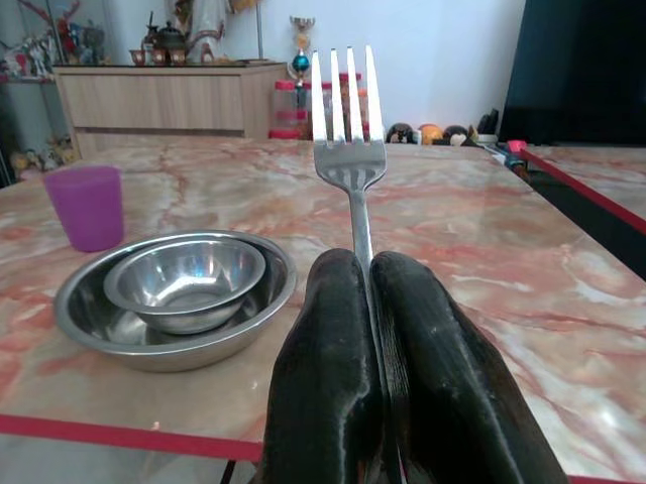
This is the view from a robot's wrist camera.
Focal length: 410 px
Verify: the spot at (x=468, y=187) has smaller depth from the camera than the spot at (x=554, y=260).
No.
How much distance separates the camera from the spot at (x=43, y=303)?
I'd say 36.1 cm.
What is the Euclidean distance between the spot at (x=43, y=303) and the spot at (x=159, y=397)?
Best guess: 17.8 cm.
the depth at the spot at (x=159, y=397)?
I'd estimate 26.4 cm.
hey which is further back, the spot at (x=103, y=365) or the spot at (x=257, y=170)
It would be the spot at (x=257, y=170).
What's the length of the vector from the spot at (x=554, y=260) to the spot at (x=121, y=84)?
About 121.8 cm apart.
